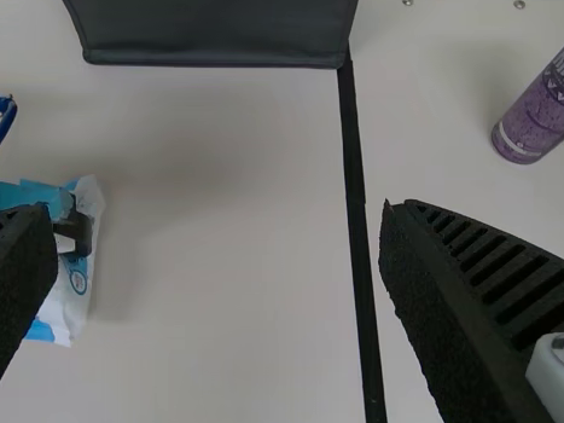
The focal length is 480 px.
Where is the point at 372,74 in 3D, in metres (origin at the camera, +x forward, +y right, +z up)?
(0.539, 0.102, 0.156)

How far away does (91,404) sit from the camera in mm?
392

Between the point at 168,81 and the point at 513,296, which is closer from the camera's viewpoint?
the point at 513,296

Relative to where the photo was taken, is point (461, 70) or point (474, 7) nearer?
point (461, 70)

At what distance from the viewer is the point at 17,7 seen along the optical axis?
542 mm

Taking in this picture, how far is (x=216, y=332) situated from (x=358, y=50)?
354 mm

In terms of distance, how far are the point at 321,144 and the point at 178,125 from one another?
15.4 centimetres

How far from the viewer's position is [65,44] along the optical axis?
0.526 m

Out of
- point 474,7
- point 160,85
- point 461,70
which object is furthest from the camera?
point 474,7

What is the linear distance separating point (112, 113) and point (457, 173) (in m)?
0.368

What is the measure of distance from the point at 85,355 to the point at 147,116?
0.807ft

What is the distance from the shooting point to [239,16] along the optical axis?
1.540 feet

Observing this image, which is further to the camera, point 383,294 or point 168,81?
point 168,81

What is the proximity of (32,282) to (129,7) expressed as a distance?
427 mm

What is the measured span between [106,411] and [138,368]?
0.134 feet

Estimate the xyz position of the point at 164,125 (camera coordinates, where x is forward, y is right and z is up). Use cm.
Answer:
(49.5, -12.5, 9.2)

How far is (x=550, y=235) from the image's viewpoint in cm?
48.1

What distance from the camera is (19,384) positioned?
39.3cm

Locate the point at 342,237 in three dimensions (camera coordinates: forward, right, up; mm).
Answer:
(463, 57, -24)

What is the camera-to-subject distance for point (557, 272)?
0.083 meters

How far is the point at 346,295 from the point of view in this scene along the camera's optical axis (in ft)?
1.451

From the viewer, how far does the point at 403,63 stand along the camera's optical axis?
1.796 feet

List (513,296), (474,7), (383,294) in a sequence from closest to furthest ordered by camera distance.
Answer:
(513,296)
(383,294)
(474,7)
